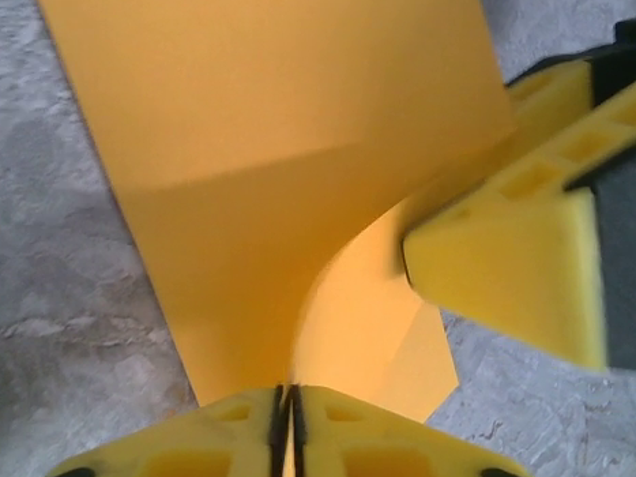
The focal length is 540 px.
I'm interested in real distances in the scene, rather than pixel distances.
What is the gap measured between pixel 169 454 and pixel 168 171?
0.068 metres

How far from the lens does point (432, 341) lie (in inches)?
7.37

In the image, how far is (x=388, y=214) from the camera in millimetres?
134

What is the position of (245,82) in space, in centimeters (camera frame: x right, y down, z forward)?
(-1.7, -3.8, 12.6)

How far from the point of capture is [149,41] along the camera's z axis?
114 millimetres

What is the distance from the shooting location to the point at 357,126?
0.452ft

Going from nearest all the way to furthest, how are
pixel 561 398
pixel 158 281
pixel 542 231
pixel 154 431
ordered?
pixel 154 431 < pixel 542 231 < pixel 158 281 < pixel 561 398

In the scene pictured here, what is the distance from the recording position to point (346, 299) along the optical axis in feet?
0.449

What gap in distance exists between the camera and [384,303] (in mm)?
145

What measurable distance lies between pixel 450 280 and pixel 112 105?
82 millimetres

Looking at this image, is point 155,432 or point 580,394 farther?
point 580,394

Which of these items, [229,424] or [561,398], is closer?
[229,424]

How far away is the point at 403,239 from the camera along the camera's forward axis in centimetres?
12.6

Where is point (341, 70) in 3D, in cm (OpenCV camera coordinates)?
(0.6, -4.3, 13.5)

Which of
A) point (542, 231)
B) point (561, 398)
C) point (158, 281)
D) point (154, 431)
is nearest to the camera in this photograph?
point (154, 431)

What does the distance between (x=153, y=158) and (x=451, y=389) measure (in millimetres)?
139

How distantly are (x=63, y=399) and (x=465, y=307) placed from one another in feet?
0.281

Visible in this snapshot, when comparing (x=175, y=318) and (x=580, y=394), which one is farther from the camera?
(x=580, y=394)

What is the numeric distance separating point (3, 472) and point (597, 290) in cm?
11.4

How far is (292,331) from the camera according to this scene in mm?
142

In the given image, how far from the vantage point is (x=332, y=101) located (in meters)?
0.135

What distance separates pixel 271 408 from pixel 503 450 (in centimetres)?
17.8

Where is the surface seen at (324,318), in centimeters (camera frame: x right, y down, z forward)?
(0.1, 2.0, 13.5)
